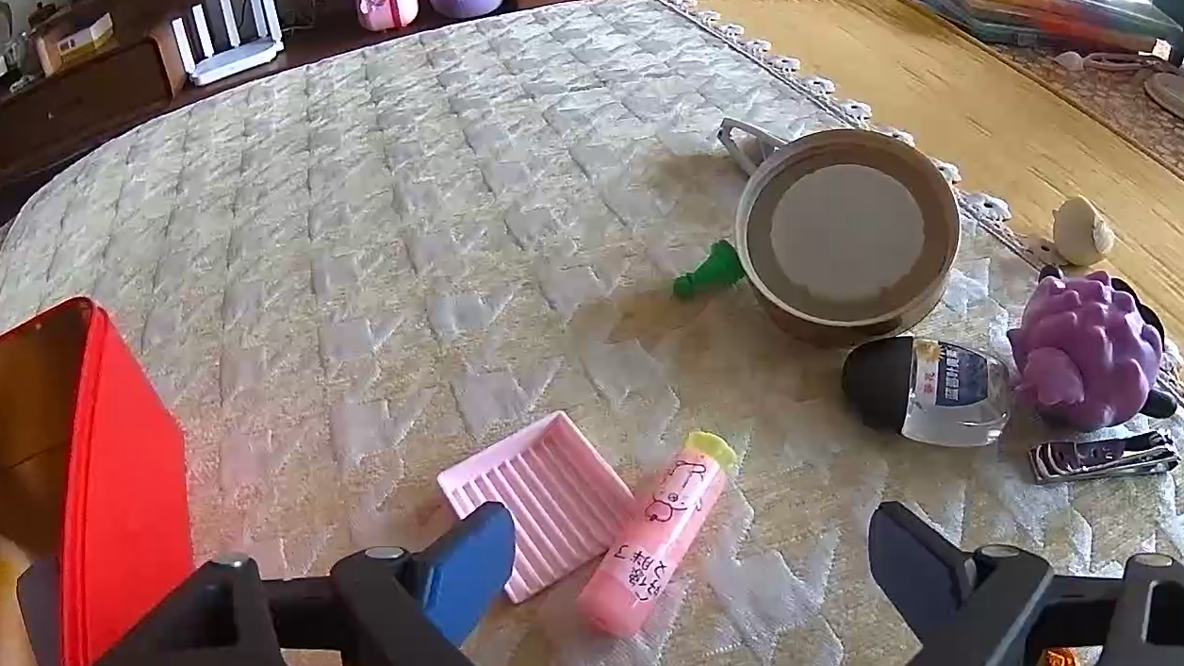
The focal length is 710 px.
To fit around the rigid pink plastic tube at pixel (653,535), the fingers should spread 1.7 cm.
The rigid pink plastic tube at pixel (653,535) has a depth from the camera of 17.1 cm.
